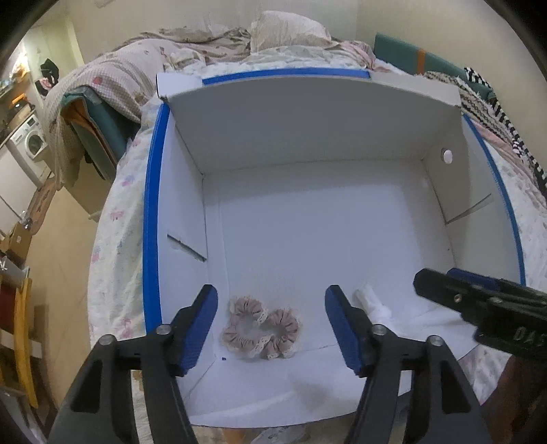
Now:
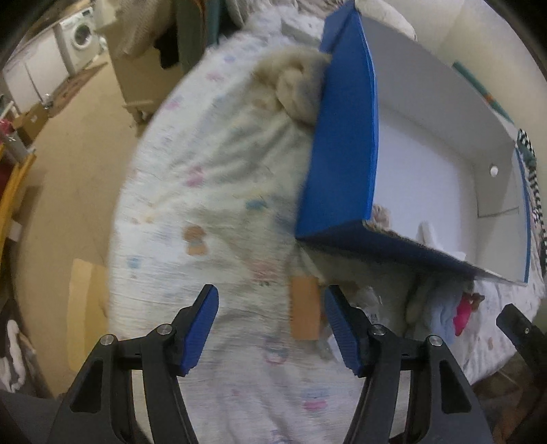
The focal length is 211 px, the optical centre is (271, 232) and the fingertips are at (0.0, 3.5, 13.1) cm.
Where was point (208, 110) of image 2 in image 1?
[117, 259]
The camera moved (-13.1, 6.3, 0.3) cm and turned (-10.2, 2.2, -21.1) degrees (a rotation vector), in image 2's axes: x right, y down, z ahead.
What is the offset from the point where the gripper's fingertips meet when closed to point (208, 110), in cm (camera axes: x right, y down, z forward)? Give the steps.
In image 1: (117, 259)
Lens distortion: too large to triangulate
Depth ≈ 21.0 cm
Right of the camera ≈ -7.4 cm
Down from the camera ≈ -14.4 cm
From the fingertips = (right, down, depth) - fingertips = (-7.4, -14.4, 21.0) - (0.0, 3.5, 13.1) = (-7.4, -17.9, 7.9) cm
Would the fingertips close on that exact spot? no
